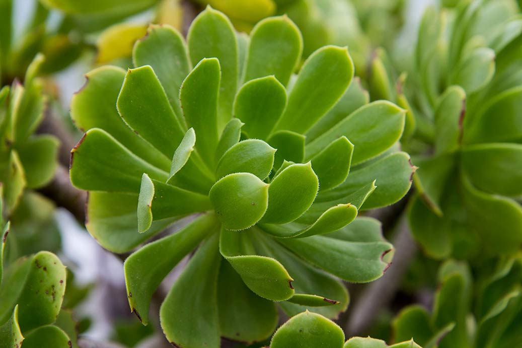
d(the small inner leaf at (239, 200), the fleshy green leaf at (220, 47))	3.9 inches
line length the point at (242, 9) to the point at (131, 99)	6.6 inches
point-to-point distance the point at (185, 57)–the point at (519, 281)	8.9 inches
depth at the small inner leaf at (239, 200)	13.7 inches
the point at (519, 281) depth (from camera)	18.1 inches
